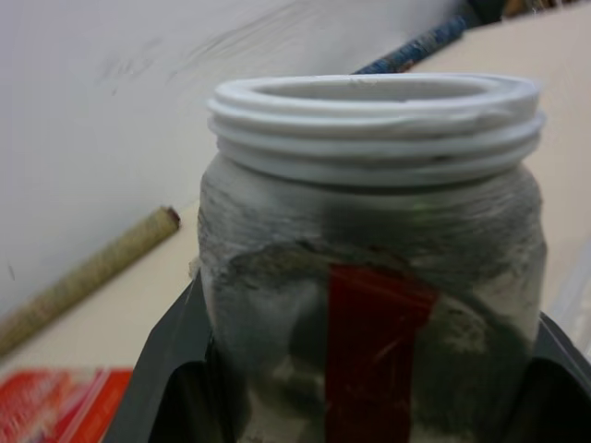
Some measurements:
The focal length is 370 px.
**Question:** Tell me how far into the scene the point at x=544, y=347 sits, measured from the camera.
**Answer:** Approximately 6.4 cm

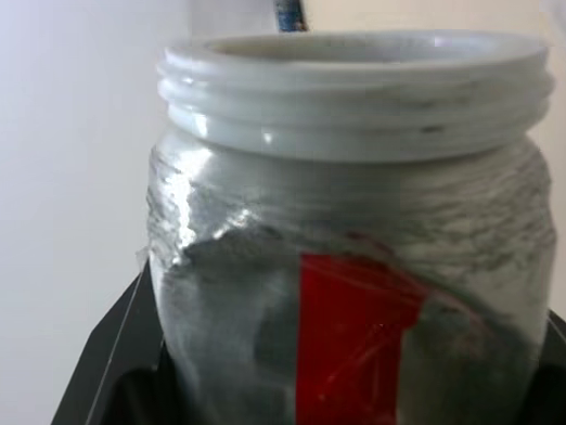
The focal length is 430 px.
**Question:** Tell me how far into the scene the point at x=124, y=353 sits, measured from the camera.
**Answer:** Approximately 6.0 cm

